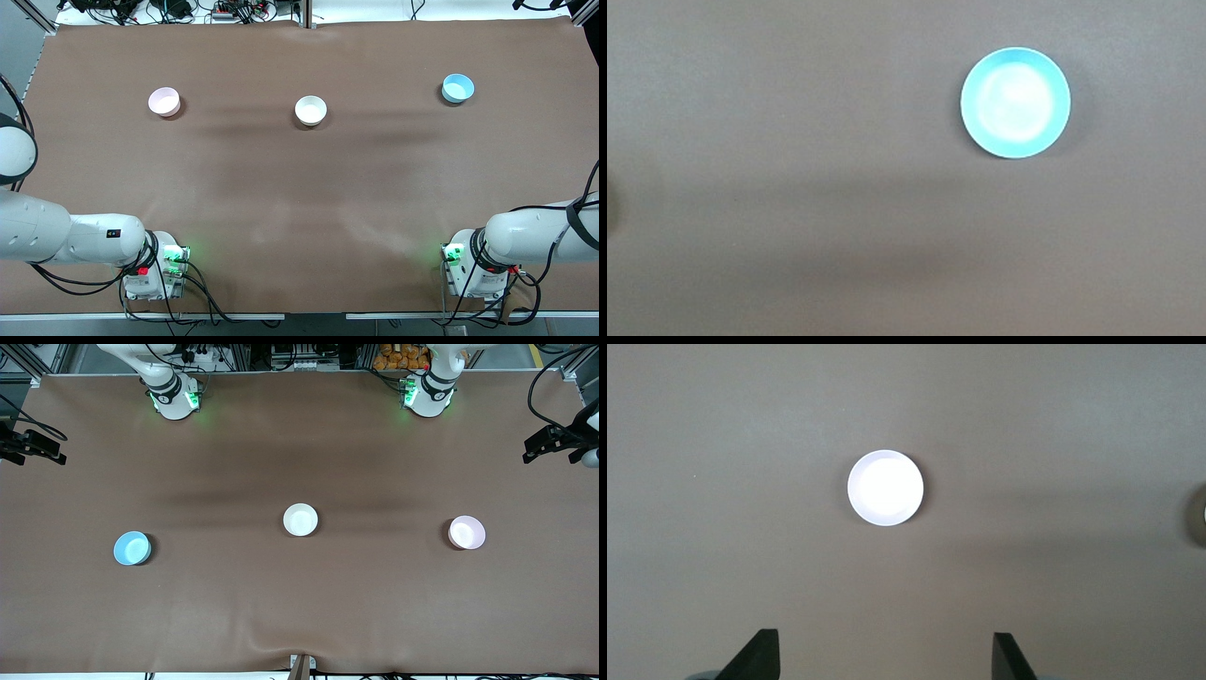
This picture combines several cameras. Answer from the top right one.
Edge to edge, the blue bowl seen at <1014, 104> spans 12.5 cm.
